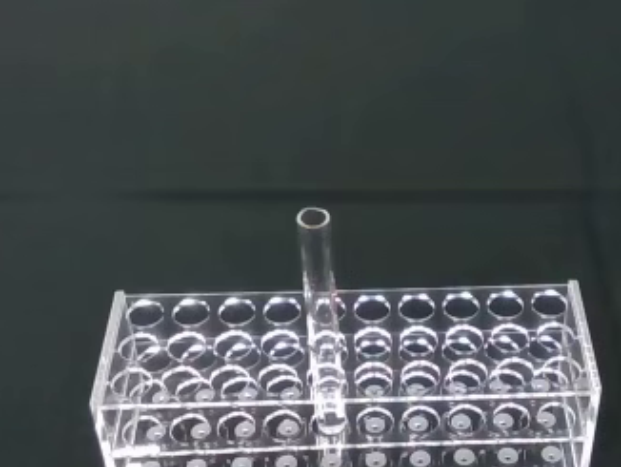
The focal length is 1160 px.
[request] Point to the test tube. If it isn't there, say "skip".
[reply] column 319, row 307
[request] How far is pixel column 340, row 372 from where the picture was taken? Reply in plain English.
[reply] Pixel column 340, row 372 is at a depth of 59.5 cm.
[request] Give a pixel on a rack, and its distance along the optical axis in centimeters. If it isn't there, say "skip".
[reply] column 349, row 391, 59.7 cm
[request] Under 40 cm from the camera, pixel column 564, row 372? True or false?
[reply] False
